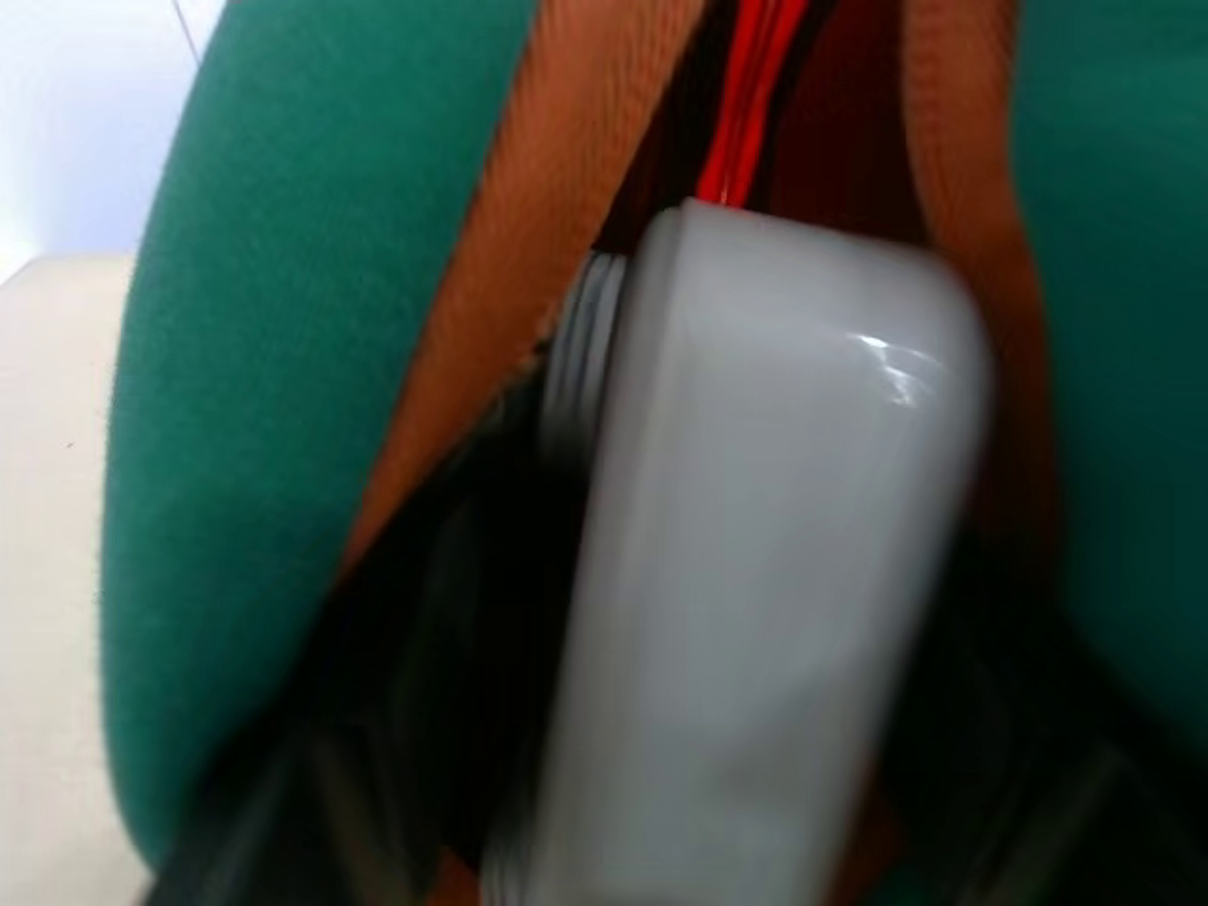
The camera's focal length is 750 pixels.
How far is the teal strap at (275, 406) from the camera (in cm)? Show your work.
Real size ≈ 2.0 cm
Edges: (121, 352), (379, 443)
Size in the image = √((379 - 121)² + (443 - 352)²) = 274 px
Depth = focal length · real size / size in the image = 750 · 2.0 / 274 = 5.5 cm
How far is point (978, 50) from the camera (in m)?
0.060
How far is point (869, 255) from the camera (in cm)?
6.4
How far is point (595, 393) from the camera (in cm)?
7.3
